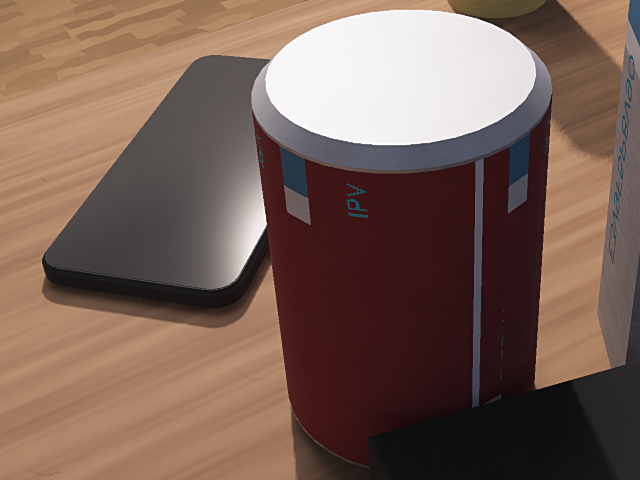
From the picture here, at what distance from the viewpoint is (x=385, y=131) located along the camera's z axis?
0.255 m

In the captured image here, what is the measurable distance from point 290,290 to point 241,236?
106 mm

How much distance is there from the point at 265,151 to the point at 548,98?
6.9 cm

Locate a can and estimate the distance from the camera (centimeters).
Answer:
(403,218), 25.8 centimeters

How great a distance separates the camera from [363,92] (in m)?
0.270

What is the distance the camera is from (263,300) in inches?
15.01

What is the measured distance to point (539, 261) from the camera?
296 millimetres

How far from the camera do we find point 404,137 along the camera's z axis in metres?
0.253

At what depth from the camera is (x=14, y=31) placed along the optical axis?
2.400m

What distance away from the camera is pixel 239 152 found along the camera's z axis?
43.9 cm

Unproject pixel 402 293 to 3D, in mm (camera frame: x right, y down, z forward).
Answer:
(20, 13, 272)

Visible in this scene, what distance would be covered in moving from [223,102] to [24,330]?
140 mm

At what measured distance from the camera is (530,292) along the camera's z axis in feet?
0.966

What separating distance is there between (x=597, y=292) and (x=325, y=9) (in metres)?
0.237

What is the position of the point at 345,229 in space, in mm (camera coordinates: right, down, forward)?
(6, -2, 264)

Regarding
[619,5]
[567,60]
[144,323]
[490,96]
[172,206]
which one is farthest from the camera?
[619,5]

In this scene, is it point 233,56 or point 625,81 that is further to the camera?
point 233,56

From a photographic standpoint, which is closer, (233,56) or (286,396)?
(286,396)
